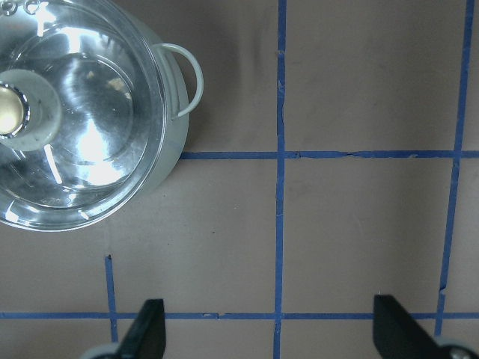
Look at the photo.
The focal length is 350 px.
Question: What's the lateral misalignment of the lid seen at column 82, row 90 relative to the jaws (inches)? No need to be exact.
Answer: Left 7 in

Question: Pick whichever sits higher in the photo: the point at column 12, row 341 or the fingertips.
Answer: The fingertips

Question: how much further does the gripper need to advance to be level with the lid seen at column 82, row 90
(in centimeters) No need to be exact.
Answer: Roughly 24 cm

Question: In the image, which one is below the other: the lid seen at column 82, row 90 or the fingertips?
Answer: The fingertips

